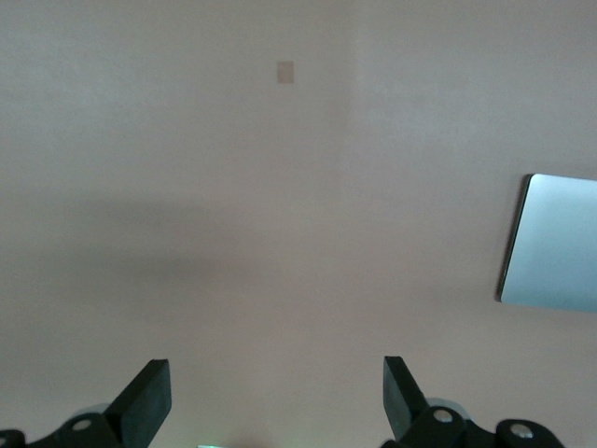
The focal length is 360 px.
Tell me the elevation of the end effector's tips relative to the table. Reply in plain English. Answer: To bring its tips level with the table, the hand must descend 15.7 inches.
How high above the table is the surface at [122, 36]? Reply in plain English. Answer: The surface at [122, 36] is 0.0 inches above the table.
